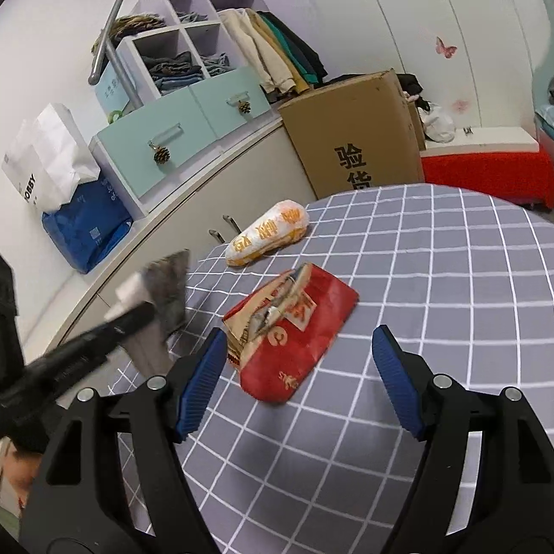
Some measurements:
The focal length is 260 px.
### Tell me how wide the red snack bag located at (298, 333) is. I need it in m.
about 0.110 m

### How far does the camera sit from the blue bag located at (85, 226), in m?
about 0.519 m

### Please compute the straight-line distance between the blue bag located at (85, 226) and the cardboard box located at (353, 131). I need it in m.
about 0.909 m

